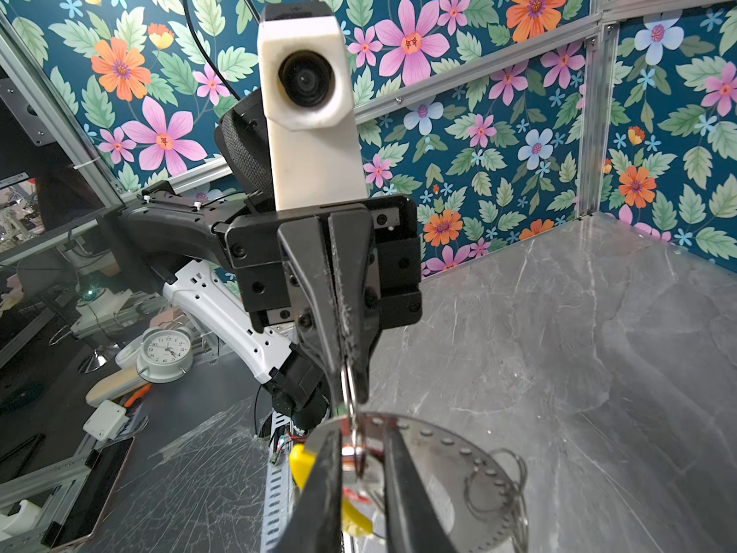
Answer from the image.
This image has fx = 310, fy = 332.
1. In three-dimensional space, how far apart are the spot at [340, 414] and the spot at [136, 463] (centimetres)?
Straight line: 72.1 centimetres.
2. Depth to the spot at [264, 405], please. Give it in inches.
The depth is 24.0 inches.
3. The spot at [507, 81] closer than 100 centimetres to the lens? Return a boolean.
true
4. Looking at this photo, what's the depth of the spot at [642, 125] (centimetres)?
The depth is 63.5 centimetres.
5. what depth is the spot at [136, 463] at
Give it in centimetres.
It's 59.3 centimetres away.
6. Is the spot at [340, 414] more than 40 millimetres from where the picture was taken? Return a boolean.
true
